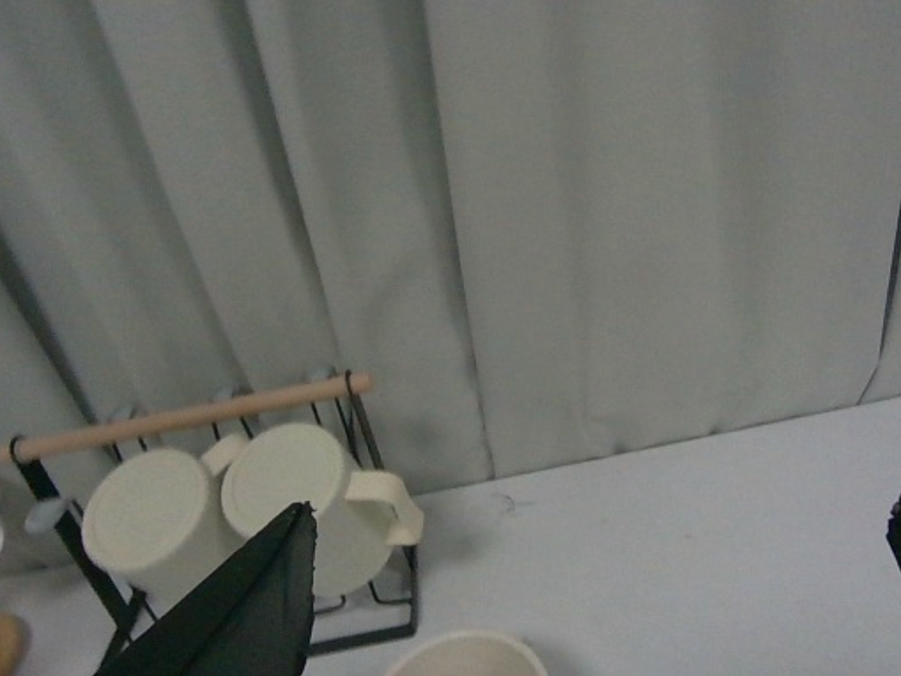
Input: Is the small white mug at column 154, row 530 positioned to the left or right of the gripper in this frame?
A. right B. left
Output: B
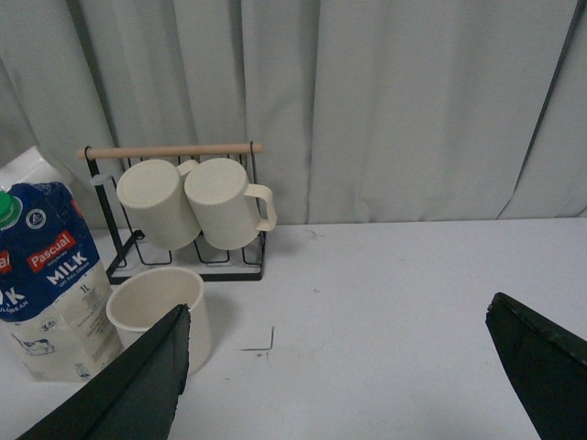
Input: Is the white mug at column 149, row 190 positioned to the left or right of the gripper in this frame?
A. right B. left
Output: B
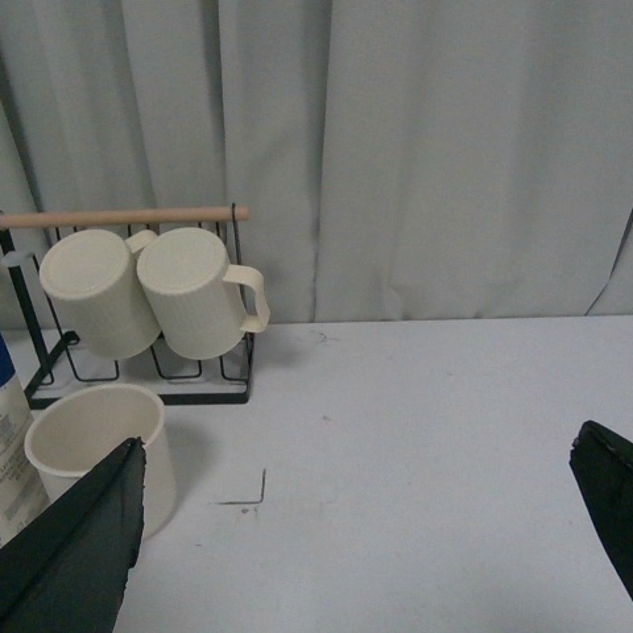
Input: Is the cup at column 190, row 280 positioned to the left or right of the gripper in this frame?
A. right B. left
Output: B
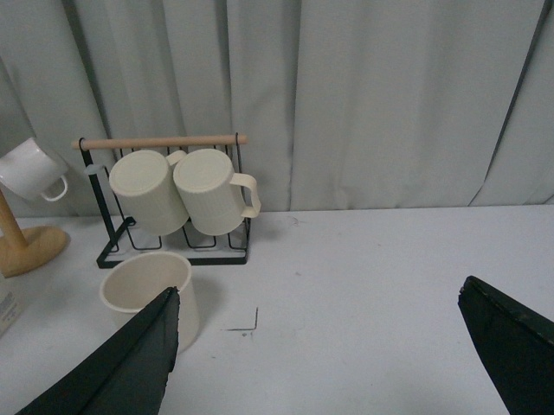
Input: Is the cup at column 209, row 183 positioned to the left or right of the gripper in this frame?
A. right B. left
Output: B
